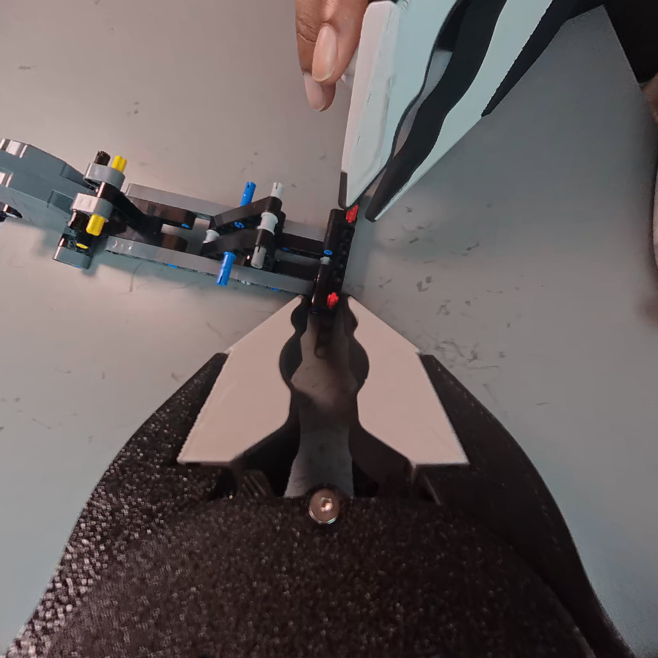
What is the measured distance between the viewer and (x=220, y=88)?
0.614ft

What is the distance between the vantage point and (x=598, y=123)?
0.543ft

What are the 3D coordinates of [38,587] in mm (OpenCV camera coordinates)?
(-143, 127, 136)

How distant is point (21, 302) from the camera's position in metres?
0.166

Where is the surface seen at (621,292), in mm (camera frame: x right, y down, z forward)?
(156, -20, 147)

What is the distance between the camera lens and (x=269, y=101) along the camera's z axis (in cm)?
18.3

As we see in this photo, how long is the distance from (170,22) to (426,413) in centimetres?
30.9

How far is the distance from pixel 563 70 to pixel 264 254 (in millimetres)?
225

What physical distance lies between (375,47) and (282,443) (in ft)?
0.422

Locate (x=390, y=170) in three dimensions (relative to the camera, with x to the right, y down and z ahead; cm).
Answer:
(3.0, -7.7, 13.5)

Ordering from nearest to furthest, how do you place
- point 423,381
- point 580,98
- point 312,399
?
point 423,381, point 312,399, point 580,98

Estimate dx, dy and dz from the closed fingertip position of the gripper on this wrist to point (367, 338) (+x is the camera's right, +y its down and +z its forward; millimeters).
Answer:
(14, 18, -49)

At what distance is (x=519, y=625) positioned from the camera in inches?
1.54

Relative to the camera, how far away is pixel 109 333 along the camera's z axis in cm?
15.9

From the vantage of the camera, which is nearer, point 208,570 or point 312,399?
point 208,570

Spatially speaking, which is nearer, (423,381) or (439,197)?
(423,381)

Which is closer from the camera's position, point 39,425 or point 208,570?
point 208,570

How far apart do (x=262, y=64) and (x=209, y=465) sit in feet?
0.810

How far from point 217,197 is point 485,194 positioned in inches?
6.38

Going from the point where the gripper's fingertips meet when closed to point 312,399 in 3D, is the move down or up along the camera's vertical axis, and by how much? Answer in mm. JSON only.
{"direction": "down", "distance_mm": 52}

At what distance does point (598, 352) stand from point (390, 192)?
0.441ft

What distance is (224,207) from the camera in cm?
15.4

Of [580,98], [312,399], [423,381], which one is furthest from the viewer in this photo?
[580,98]

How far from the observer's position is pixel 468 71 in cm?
11.3

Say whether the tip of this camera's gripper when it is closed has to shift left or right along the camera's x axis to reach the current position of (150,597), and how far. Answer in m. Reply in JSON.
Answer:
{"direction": "left", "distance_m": 0.027}

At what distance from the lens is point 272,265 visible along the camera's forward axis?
152 mm

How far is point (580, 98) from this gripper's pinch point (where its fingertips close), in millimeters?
200
